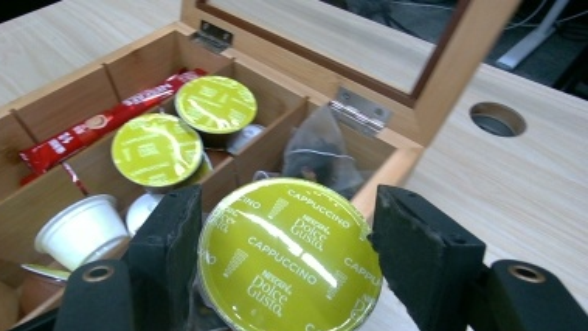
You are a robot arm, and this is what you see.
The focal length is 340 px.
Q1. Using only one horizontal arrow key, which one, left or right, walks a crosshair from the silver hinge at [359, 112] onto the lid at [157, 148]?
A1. Left.

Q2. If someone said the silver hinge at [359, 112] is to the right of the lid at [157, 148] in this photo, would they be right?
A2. Yes.

